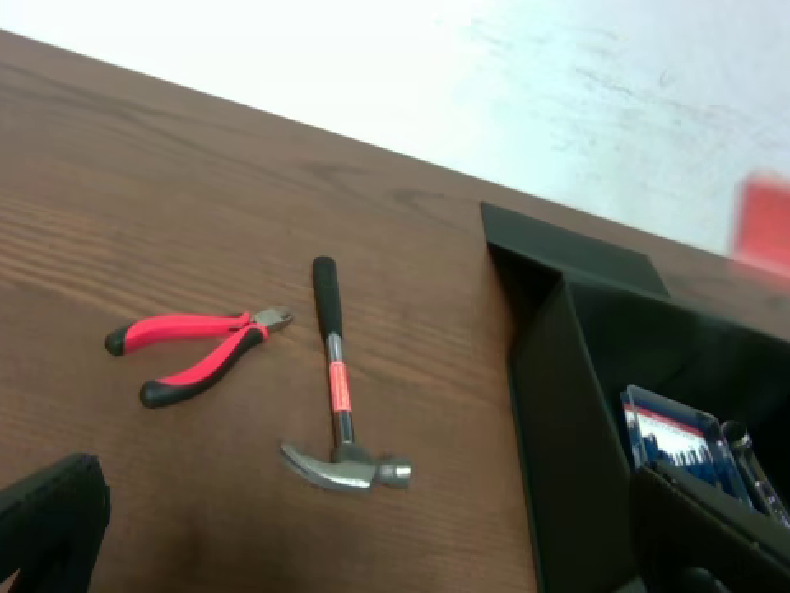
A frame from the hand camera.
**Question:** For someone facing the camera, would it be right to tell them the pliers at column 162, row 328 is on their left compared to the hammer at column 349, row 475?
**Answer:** no

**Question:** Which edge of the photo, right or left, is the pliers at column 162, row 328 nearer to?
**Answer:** left

